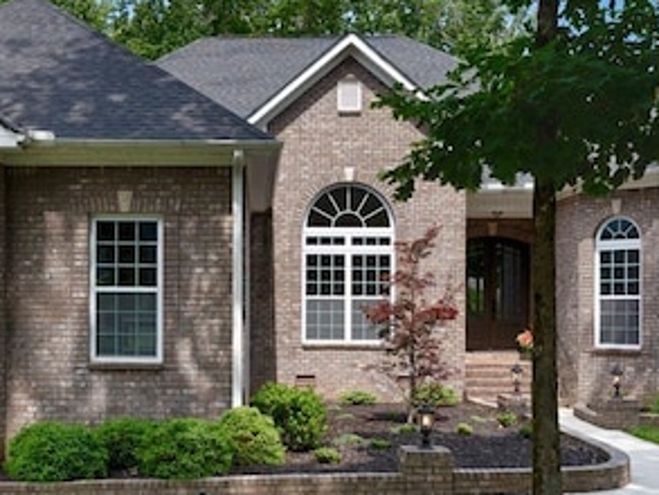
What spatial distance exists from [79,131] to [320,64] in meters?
7.21

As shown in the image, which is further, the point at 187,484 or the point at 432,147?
the point at 187,484

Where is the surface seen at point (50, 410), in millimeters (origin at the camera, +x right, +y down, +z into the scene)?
(-3489, 2046, 10825)

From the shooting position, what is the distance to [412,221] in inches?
687

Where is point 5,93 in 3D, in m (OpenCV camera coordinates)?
(-4.27, -2.04, 11.29)

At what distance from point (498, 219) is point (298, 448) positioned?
1014cm

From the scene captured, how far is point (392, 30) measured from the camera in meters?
35.4

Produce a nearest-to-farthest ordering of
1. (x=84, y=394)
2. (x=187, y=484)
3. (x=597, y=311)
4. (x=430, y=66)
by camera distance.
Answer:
(x=187, y=484)
(x=84, y=394)
(x=597, y=311)
(x=430, y=66)

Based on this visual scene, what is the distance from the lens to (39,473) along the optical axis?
30.1 feet

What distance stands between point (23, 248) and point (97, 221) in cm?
99

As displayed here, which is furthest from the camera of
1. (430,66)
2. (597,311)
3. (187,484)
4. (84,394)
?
(430,66)

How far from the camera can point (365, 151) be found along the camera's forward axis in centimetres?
1733

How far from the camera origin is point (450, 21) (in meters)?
45.9

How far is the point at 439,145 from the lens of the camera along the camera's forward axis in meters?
5.86

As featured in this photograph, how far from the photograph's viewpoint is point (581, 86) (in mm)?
4861

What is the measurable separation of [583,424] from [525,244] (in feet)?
20.3

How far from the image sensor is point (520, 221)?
20.1m

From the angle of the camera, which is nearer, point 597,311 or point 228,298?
point 228,298

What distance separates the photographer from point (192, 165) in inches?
439

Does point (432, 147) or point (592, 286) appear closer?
point (432, 147)

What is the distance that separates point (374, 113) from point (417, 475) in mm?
8908

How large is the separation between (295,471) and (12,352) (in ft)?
12.6

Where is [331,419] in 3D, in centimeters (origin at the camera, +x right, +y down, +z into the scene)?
(1, 275, 1441)
